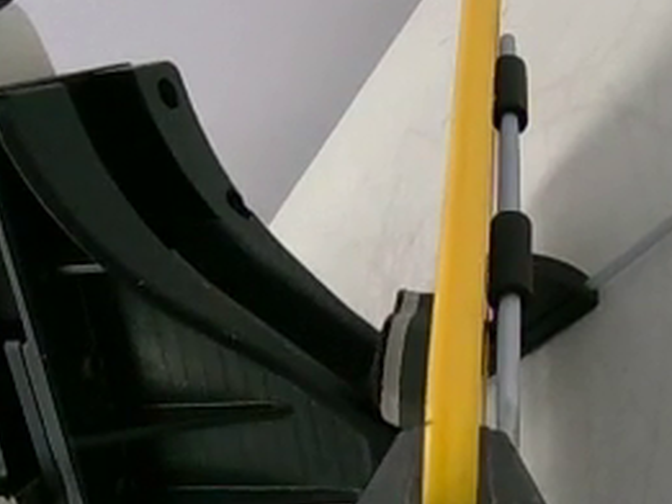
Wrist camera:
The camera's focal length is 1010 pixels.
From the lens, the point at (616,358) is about 13.5 in away.
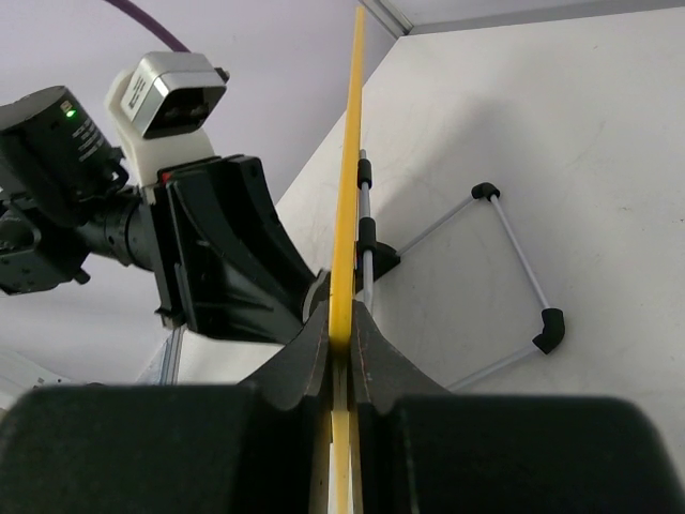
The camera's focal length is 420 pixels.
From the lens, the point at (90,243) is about 11.4 in away.
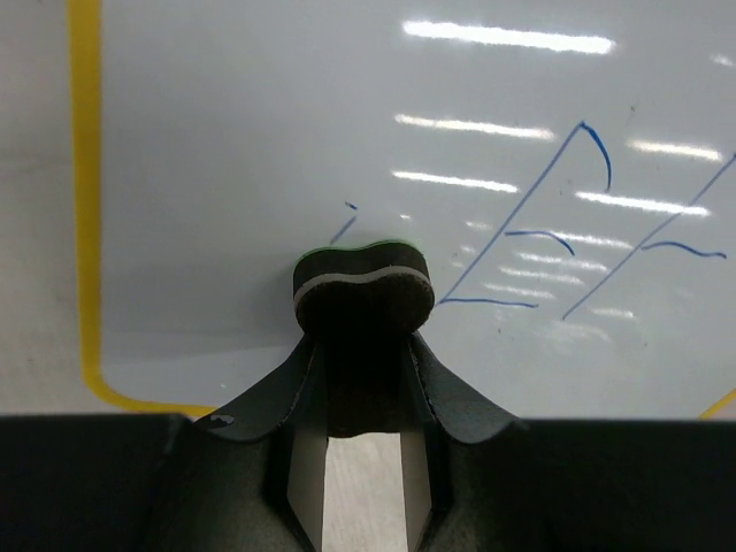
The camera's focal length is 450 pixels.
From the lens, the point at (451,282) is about 5.7 in away.
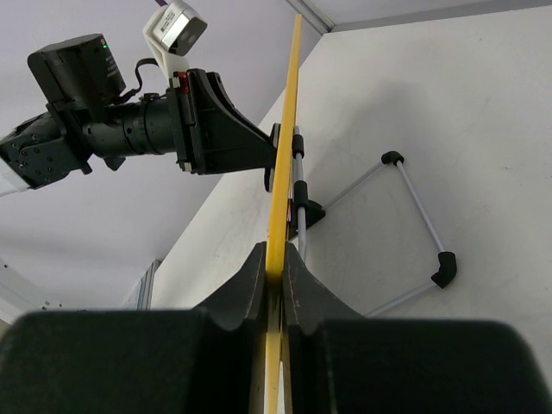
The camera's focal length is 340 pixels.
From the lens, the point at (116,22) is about 25.9 in away.
